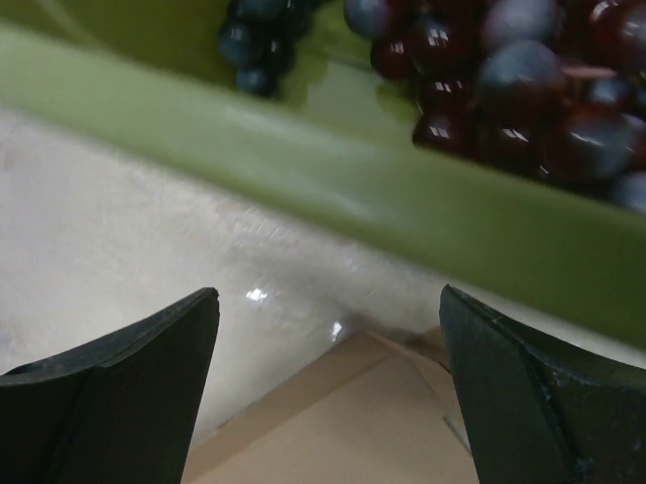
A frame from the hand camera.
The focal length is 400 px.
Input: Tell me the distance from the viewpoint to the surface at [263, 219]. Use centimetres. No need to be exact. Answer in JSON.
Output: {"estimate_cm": 22}
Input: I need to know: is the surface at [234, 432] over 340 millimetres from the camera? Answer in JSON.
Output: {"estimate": false}
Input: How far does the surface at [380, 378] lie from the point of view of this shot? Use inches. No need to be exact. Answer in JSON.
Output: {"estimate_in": 8}
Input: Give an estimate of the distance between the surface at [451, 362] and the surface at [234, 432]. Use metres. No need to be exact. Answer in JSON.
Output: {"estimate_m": 0.16}
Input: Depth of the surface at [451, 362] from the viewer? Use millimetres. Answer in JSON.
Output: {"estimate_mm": 134}
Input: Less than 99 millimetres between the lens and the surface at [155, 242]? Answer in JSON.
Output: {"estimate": false}
